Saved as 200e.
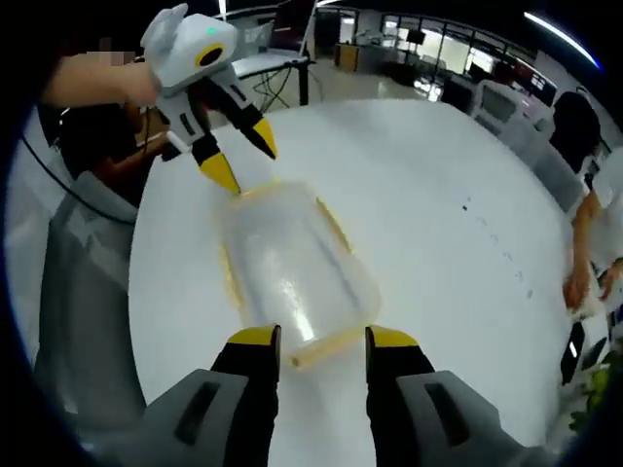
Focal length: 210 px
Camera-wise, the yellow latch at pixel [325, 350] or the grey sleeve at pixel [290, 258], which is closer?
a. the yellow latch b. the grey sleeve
a
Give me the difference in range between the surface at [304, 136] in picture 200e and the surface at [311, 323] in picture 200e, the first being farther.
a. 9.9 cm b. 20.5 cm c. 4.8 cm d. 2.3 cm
b
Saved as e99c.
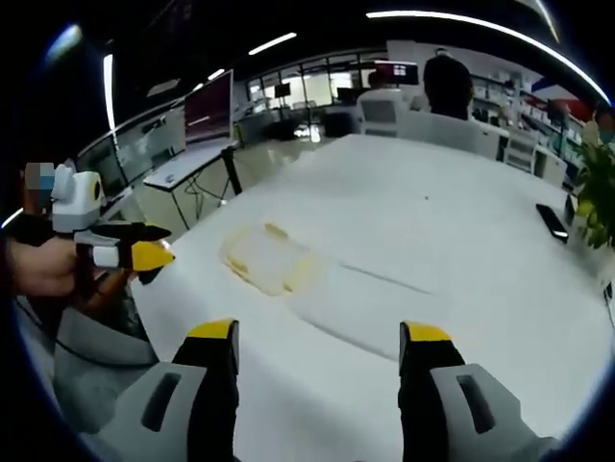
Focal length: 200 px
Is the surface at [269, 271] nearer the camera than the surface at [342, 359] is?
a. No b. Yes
a
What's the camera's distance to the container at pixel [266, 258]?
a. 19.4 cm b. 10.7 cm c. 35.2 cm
c
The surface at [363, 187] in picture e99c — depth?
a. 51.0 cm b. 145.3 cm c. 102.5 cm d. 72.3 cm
a
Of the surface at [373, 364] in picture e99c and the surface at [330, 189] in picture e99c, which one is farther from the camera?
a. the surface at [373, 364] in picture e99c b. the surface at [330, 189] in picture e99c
b
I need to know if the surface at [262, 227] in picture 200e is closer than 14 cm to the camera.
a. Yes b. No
b
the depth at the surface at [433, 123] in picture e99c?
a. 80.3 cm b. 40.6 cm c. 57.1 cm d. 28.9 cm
a
